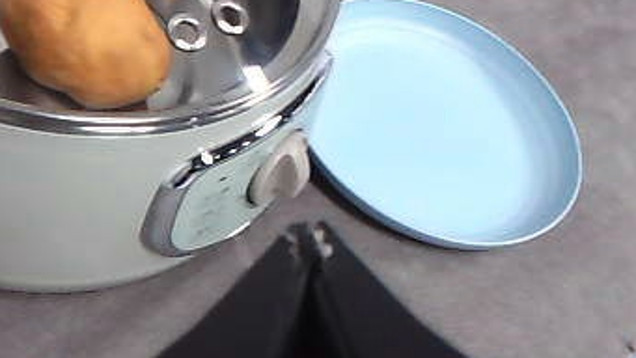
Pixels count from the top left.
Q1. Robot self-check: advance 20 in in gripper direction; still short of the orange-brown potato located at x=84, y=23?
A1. No.

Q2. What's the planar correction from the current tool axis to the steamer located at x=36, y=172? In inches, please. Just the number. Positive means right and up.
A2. [-3.9, -2.7]

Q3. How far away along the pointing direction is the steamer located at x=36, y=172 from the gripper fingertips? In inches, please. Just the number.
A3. 6.5

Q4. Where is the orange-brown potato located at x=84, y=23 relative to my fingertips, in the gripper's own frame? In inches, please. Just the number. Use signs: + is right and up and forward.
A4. [-4.0, -1.6, 10.1]

